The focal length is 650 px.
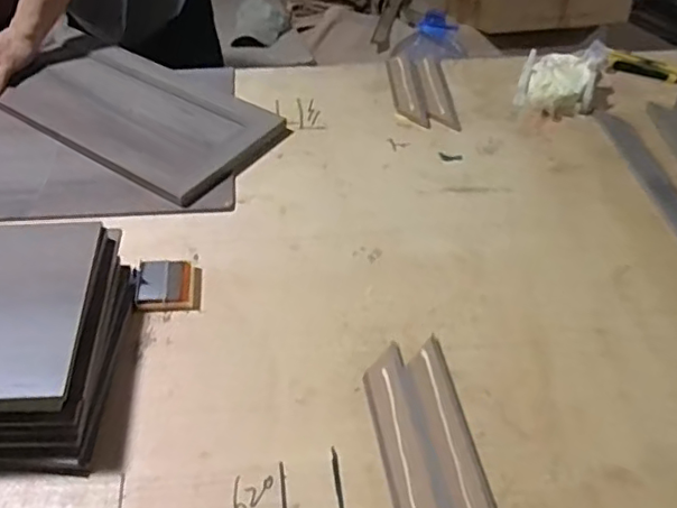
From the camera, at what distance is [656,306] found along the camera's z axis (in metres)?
0.765

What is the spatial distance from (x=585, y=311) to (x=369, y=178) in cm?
33.4

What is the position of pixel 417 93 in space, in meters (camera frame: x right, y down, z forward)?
(0.123, -0.254, 1.069)

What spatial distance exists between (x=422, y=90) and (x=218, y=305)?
0.536 meters

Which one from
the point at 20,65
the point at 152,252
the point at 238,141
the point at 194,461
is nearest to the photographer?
the point at 194,461

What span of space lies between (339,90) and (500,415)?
24.34 inches

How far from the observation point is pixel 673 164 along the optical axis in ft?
3.168

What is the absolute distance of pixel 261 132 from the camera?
96.4 centimetres

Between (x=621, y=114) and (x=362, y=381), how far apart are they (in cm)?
64.5

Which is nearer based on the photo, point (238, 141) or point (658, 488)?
point (658, 488)

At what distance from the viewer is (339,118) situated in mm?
1025

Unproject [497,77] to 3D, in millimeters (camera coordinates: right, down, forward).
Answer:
(255, -285, 1104)

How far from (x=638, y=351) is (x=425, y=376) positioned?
235 mm

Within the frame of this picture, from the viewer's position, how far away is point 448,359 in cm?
70.8

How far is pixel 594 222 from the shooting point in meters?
0.854

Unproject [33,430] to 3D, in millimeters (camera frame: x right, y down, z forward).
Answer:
(-284, 164, 569)

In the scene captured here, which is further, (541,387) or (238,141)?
(238,141)

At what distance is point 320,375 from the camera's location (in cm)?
68.0

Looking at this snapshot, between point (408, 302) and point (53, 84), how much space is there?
70.4cm

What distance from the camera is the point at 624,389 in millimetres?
691

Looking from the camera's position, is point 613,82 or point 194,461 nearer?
point 194,461

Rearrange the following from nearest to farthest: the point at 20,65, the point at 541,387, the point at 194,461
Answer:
1. the point at 194,461
2. the point at 541,387
3. the point at 20,65

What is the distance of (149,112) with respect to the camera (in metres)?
1.017
